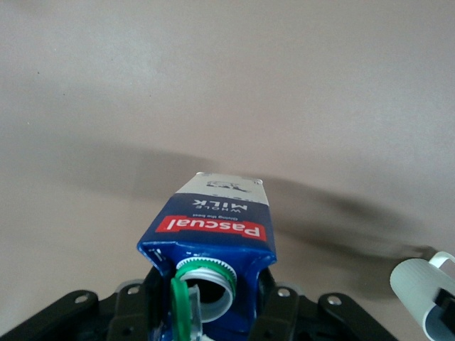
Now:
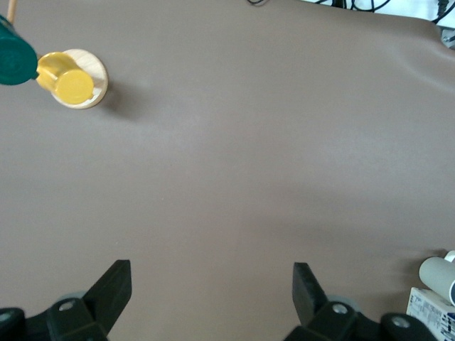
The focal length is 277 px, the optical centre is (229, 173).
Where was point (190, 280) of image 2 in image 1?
[68, 237]
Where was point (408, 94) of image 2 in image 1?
out of view
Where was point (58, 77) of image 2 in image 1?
out of view
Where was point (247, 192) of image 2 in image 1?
[148, 124]
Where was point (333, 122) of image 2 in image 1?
[291, 21]
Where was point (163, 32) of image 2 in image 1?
out of view
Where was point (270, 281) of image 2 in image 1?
hidden
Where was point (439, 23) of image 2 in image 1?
out of view
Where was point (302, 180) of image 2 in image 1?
[232, 112]
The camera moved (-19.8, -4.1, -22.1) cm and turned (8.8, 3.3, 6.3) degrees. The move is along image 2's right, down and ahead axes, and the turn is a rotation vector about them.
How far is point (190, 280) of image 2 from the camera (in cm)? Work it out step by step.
Match in image 1: (68, 237)
Lens distortion: small
Without the rotation = (68, 237) rotated by (-8.8, -3.3, -6.3) degrees = (47, 307)
Shift in x = 47 − 190 = -143 px
Pixels from centre = 47 − 229 = -182 px
Depth = (focal length × move right − pixels from centre × move ahead) / shift = (277 × (-19.8) − (-182) × (-22.1)) / (-143) = (-5484.6 − 4022.2) / (-143) = -9506.8 / (-143) = 66.5 cm
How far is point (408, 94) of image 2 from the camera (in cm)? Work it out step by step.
Match in image 1: out of view, so can't triangulate
Estimated depth ≈ 63.4 cm
